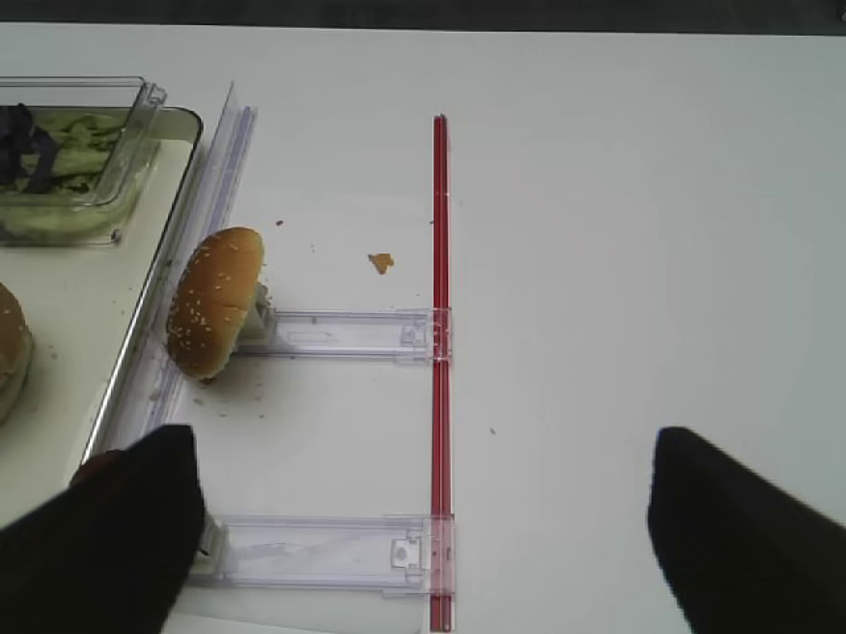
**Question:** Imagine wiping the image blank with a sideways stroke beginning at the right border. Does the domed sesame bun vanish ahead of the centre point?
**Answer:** No.

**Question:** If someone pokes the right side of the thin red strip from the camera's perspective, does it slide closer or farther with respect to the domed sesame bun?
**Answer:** Closer.

